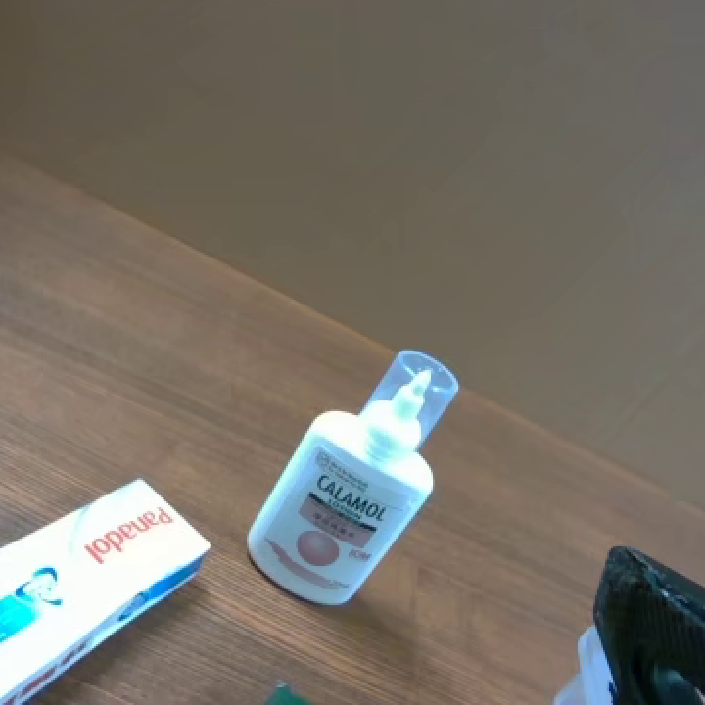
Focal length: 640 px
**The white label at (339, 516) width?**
around 2.0 inches

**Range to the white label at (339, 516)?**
around 11.6 inches

